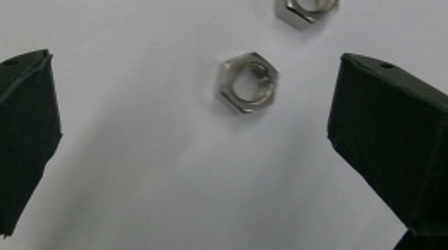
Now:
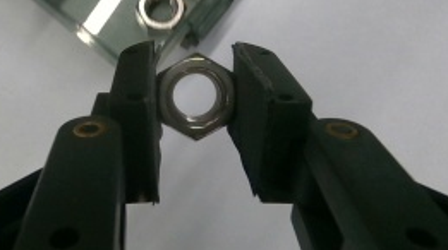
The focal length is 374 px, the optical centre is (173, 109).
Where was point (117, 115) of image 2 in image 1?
on the gripper
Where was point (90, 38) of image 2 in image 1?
out of view
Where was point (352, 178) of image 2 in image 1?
on the gripper
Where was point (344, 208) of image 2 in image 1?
on the gripper
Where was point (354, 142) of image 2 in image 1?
on the gripper
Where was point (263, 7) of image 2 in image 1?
out of view
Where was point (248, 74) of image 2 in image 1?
on the gripper
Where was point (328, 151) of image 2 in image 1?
on the gripper
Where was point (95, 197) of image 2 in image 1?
on the gripper
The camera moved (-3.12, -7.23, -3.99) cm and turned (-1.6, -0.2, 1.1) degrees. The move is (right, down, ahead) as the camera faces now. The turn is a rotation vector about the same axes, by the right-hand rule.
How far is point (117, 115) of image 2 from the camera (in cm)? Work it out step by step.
In image 1: it moves with the camera, so can't triangulate
Depth by eye ≈ 8.4 cm
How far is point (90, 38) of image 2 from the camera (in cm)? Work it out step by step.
In image 1: out of view, so can't triangulate
Depth by eye ≈ 18.0 cm
